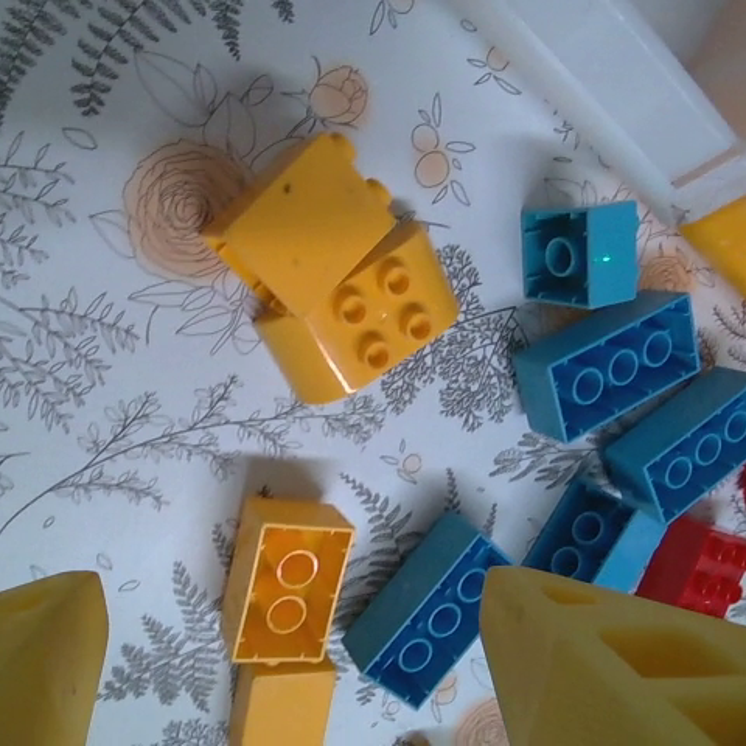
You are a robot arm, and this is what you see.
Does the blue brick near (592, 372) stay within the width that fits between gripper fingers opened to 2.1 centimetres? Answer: No
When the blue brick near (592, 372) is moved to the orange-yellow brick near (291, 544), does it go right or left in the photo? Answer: Left
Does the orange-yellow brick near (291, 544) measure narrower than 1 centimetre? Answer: No
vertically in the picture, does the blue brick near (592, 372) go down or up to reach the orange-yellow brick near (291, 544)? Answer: Down
